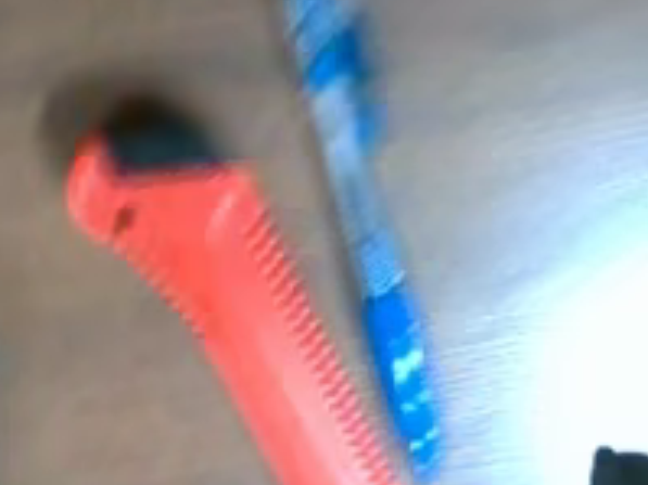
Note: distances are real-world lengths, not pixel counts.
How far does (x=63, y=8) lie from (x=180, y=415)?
0.11m

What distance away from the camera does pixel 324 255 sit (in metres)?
0.27

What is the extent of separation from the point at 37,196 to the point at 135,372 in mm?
53

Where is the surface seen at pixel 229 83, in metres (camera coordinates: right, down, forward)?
(-0.023, -0.038, 0.249)

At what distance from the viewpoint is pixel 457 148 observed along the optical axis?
26.2 centimetres

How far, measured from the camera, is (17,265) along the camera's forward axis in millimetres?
261

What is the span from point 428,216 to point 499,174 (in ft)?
0.07

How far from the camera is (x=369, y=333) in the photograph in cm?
27.2

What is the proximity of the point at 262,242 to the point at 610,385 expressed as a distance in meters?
0.11

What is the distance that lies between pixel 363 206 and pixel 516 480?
92mm

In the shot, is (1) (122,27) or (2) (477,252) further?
(2) (477,252)

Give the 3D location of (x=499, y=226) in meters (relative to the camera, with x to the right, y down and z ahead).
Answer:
(0.044, -0.005, 0.270)

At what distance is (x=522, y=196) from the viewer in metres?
0.27

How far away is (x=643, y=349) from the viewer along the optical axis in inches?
11.31

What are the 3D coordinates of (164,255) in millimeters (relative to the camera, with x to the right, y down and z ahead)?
(-38, 3, 249)

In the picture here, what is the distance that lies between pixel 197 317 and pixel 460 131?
0.08 metres

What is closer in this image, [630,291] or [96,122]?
[96,122]

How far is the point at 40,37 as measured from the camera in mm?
240

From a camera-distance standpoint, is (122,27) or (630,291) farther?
(630,291)

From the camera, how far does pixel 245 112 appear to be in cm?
25.2

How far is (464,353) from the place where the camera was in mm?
282
